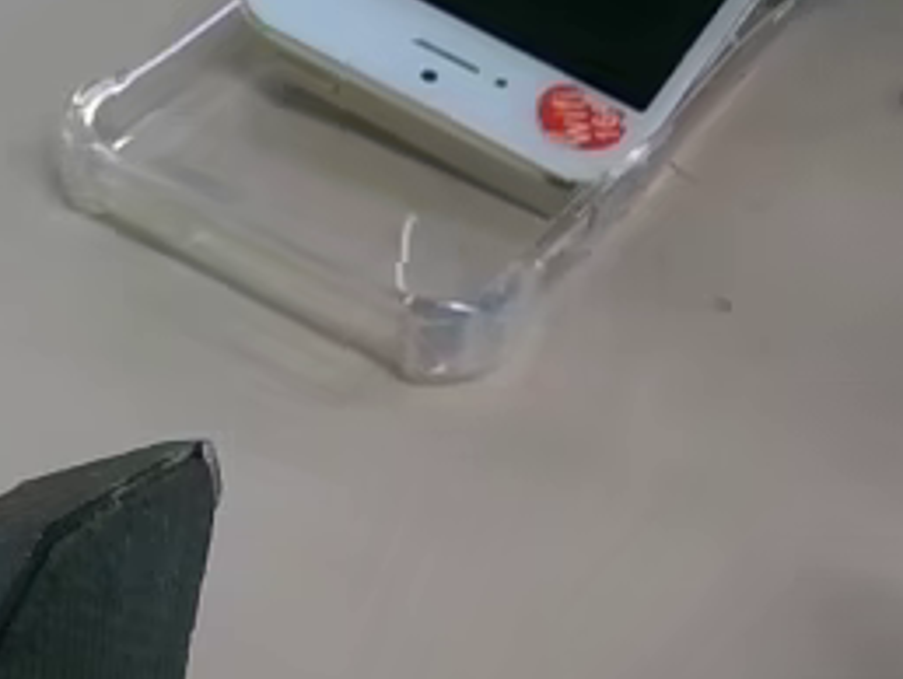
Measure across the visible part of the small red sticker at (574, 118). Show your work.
Actual span: about 1.1 cm
Edge pixels: (540, 101), (621, 141)
Apparent span = sqrt((621 - 540)^2 + (141 - 101)^2) = 90 px
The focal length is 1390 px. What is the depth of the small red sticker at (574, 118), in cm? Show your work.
Distance from the camera = focal length * actual span / apparent span = 1390 * 1.1 / 90 = 17.0 cm
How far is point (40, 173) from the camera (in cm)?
15.4
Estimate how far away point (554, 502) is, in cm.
13.6
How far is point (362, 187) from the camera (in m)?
0.160
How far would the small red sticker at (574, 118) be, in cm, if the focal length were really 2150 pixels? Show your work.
Distance from the camera = focal length * actual span / apparent span = 2150 * 1.1 / 90 = 26.3 cm
